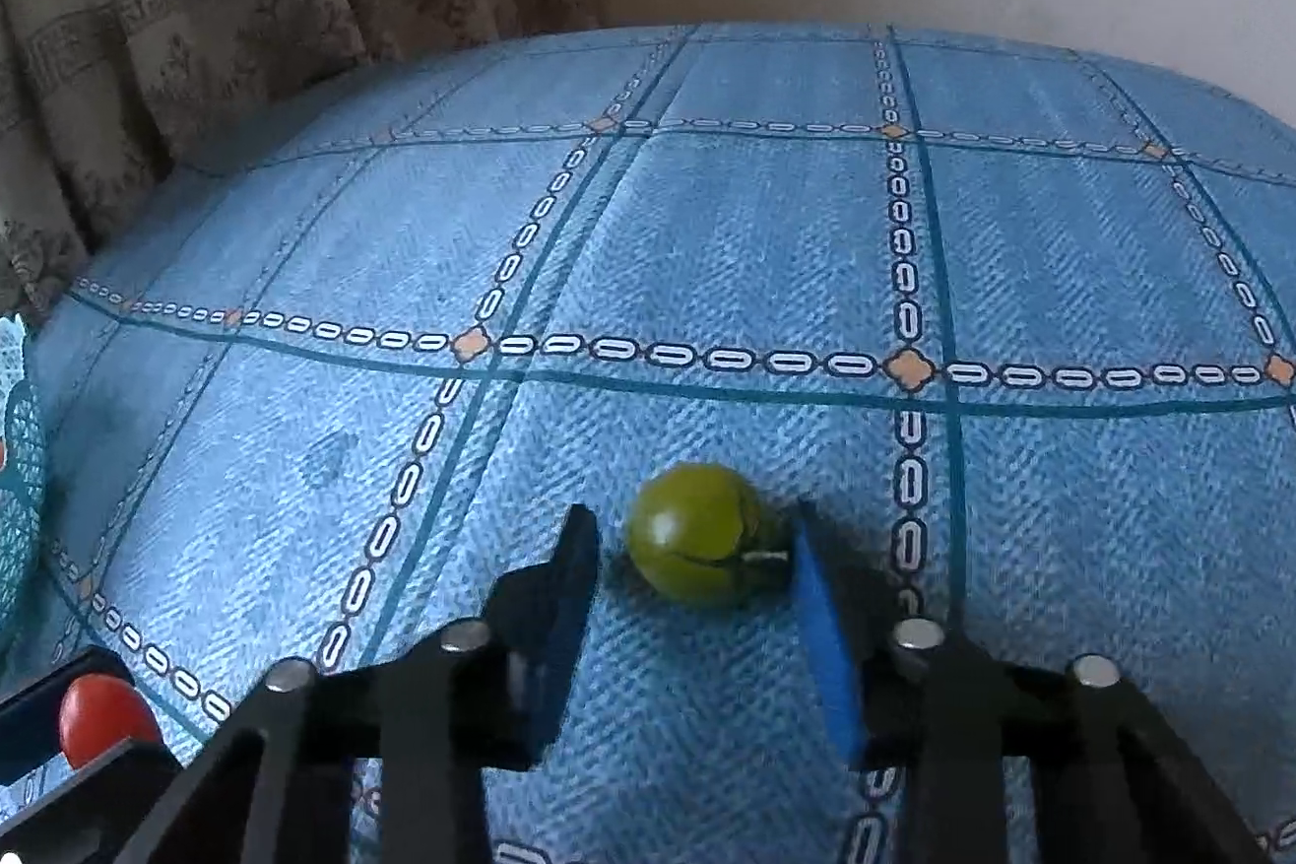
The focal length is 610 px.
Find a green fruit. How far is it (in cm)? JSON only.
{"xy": [694, 522], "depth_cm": 10.0}
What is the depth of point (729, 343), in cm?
16.5
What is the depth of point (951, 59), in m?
0.274
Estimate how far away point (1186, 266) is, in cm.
15.8
